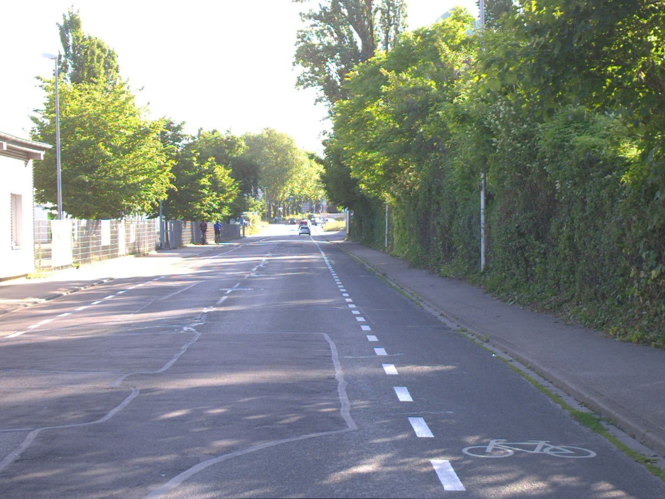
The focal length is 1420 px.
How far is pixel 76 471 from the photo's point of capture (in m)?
8.99

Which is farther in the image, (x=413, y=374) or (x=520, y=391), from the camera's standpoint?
(x=413, y=374)

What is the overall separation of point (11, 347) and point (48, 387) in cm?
526

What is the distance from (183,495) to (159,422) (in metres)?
2.82

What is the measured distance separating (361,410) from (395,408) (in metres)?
0.34

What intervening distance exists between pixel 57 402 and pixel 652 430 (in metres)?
5.05

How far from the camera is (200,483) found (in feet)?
28.8

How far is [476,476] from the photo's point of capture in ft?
29.4

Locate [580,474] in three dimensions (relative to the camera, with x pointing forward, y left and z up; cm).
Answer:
(911, -158, -142)

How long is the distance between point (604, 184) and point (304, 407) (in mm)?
10687

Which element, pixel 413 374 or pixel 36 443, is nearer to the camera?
pixel 36 443

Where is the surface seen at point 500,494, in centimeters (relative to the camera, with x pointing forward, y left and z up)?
(840, -99, -143)

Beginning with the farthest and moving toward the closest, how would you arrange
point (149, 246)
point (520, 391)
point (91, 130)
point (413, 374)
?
1. point (149, 246)
2. point (91, 130)
3. point (413, 374)
4. point (520, 391)

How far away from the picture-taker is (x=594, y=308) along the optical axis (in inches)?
852

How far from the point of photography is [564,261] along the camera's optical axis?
24113 millimetres

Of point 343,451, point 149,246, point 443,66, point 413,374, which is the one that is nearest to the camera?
point 343,451

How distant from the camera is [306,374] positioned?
14.4m

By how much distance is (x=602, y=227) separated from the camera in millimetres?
21245

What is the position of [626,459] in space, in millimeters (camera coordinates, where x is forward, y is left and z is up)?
(9720, -1999, -1416)

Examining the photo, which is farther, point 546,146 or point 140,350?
point 546,146

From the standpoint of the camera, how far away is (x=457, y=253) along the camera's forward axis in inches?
1656

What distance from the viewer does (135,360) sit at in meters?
16.0

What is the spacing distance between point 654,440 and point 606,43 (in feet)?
23.9
